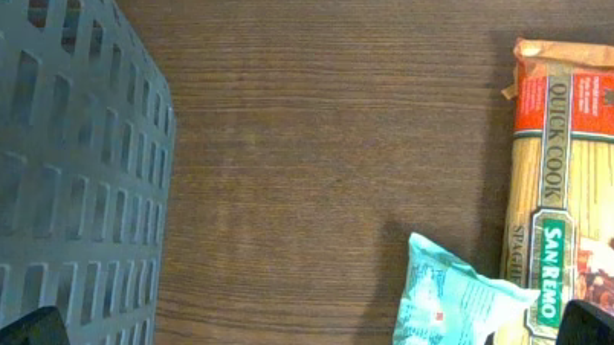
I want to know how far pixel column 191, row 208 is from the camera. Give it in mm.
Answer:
379 mm
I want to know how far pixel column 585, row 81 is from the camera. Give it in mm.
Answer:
330 mm
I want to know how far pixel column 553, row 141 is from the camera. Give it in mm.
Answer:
329 mm
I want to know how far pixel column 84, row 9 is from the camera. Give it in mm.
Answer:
222 mm
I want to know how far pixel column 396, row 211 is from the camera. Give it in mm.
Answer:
363 mm
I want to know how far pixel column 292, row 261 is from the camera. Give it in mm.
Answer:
364 mm
